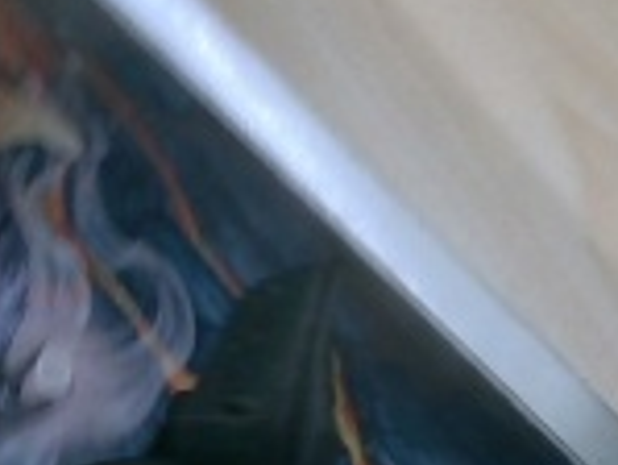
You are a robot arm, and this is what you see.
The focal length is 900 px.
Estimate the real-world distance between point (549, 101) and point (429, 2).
4.0 centimetres
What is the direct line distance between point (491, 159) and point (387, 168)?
2.3 centimetres
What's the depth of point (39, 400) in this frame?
17.6 centimetres
